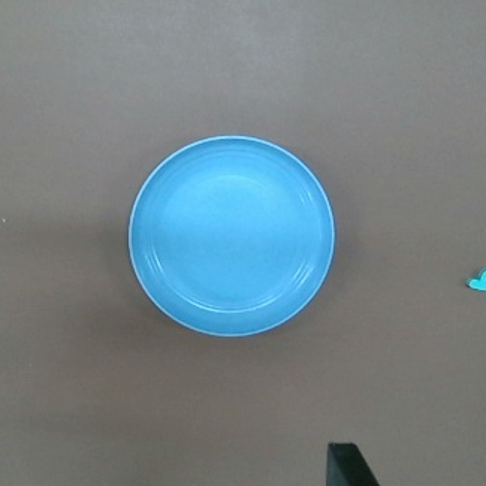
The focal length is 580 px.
**Judging by the image, how wide do you think the blue plate is?**
19.7cm.

